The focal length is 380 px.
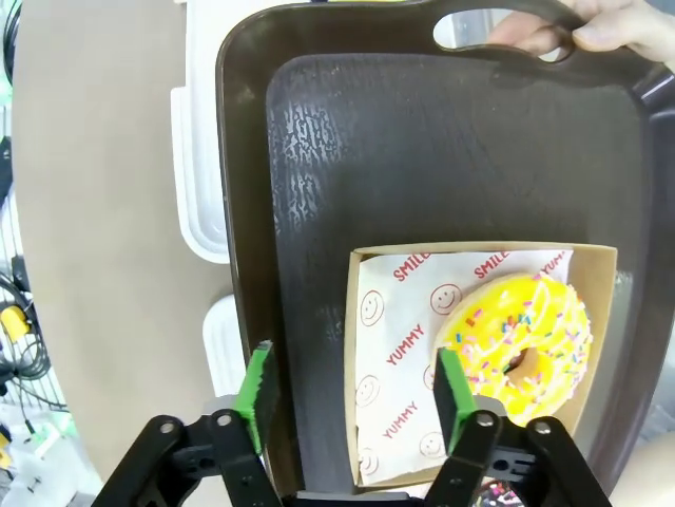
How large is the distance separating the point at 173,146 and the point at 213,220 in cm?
9.1

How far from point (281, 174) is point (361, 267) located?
56 millimetres

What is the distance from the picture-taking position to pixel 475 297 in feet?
0.529

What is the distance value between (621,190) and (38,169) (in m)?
0.566

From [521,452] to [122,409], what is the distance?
0.504 meters

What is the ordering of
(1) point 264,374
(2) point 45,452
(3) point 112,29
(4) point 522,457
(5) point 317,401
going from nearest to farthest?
(4) point 522,457
(1) point 264,374
(5) point 317,401
(3) point 112,29
(2) point 45,452

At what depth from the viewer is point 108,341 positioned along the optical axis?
1.335 feet

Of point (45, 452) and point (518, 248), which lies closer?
point (518, 248)

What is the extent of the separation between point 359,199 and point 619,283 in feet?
0.667

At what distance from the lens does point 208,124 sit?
0.354 meters

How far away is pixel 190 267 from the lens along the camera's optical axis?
39.6 cm

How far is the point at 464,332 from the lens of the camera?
6.27 inches

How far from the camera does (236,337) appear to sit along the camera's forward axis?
0.411 metres

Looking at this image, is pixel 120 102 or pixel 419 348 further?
pixel 120 102

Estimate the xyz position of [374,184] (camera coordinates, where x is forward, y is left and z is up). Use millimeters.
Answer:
(175, -17, 36)

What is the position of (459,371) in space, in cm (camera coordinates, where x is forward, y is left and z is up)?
(11.8, -4.0, -3.6)

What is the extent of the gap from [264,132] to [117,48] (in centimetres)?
32.4

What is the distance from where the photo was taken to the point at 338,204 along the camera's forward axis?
0.175m

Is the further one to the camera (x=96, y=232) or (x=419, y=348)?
(x=96, y=232)

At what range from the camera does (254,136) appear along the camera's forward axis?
0.514 ft

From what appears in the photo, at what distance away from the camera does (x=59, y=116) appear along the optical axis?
0.338 m

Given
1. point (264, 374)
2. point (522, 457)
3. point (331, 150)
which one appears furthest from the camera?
point (331, 150)

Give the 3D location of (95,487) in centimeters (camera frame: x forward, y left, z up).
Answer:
(61.3, 53.5, -49.3)
